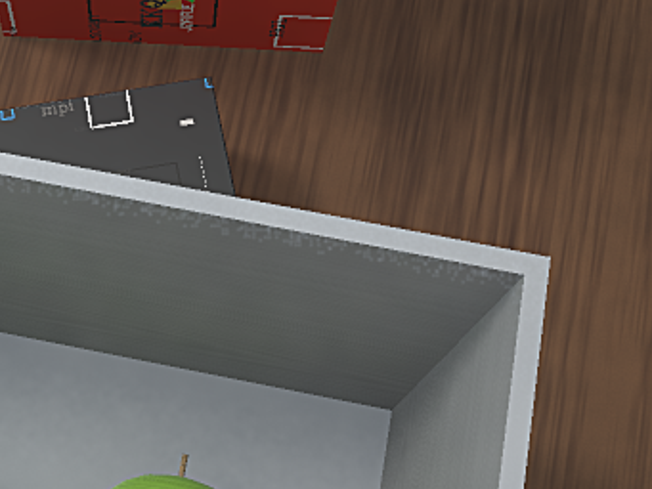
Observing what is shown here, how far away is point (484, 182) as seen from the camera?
637mm

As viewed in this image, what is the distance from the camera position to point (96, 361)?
58.0 cm

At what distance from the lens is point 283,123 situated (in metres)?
0.633

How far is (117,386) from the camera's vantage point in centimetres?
57.8

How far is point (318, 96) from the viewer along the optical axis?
0.640 metres

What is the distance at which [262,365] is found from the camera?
552mm

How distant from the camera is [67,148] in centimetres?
53.4
